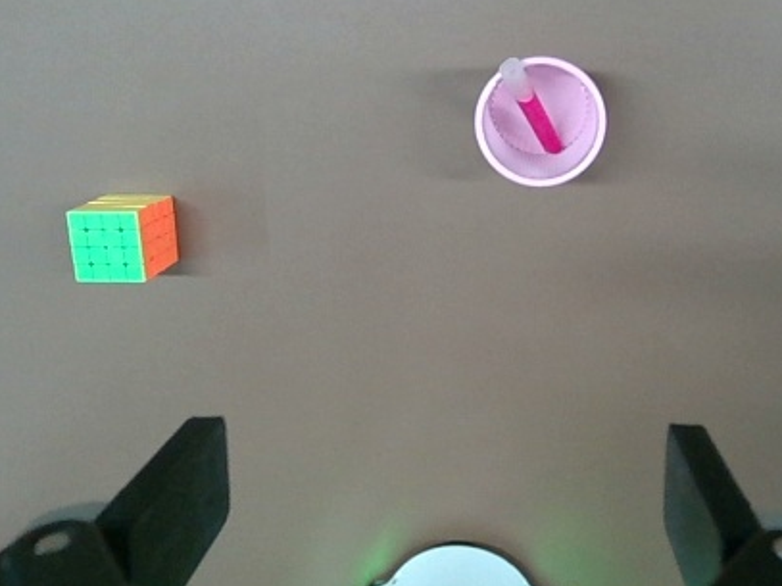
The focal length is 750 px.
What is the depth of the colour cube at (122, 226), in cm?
62.8
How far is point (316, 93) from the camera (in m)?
0.61
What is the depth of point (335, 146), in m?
0.62
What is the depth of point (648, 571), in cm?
69.4
